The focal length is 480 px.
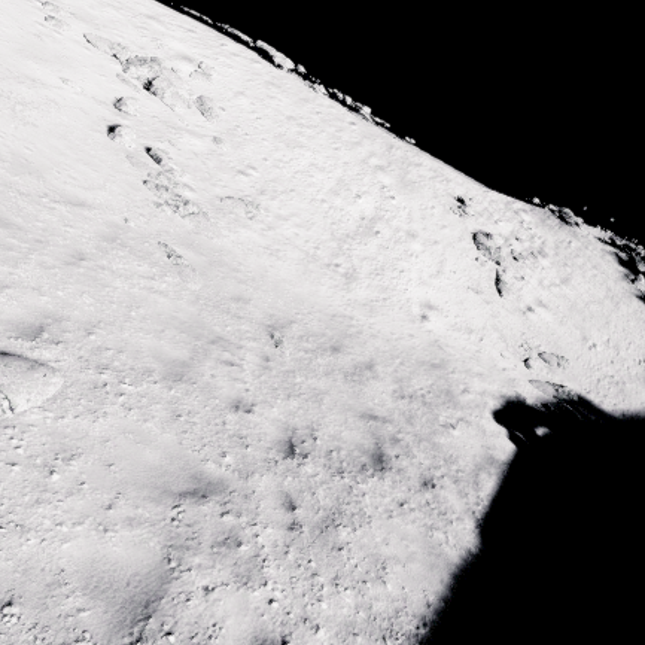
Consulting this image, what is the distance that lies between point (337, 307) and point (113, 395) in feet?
31.5

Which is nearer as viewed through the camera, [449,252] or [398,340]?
[398,340]

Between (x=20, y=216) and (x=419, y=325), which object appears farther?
(x=419, y=325)

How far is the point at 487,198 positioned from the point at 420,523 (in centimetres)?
3020

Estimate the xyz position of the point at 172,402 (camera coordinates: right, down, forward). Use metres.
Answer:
(-2.19, 1.15, 7.26)

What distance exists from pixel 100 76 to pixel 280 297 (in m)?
10.7

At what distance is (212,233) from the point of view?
13.8m

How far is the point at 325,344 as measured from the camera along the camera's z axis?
42.7 feet

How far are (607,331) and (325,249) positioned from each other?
17.9 m

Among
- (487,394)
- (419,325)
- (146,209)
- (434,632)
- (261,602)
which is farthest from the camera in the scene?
(419,325)

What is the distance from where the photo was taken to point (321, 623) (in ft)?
17.1

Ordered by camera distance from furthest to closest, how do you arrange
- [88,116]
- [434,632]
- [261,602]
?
1. [88,116]
2. [434,632]
3. [261,602]

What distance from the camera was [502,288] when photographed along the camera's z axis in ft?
83.1

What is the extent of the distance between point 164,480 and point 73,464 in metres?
1.01

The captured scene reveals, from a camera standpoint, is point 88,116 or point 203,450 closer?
point 203,450

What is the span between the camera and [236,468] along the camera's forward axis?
6.81m

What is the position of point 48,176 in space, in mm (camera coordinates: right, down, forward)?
(-6106, -3301, 10759)

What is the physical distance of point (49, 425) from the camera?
215 inches

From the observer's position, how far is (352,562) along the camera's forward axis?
640 centimetres

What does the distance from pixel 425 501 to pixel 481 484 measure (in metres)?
2.55

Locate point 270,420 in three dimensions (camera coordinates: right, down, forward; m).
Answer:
(-0.88, 1.67, 8.51)

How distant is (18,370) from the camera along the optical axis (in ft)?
18.9

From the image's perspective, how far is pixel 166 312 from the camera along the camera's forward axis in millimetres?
9564
